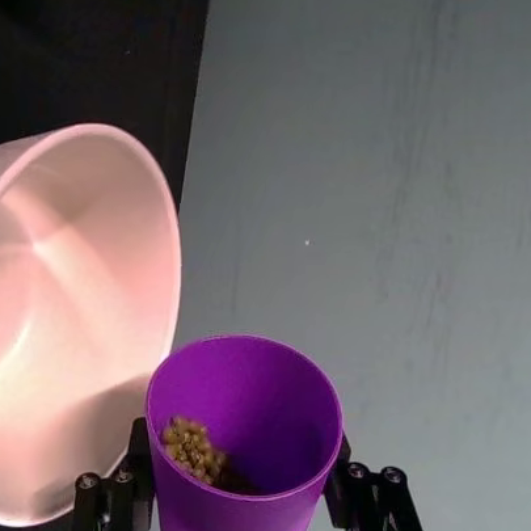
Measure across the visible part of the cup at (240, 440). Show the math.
Physical size ≈ 4.9 cm
Endpoints: (151, 448), (340, 432)
Size in the image = sqrt((340 - 151)^2 + (448 - 432)^2) = 190 px
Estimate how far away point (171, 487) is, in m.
0.127
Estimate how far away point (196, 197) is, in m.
0.715
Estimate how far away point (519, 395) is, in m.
0.470
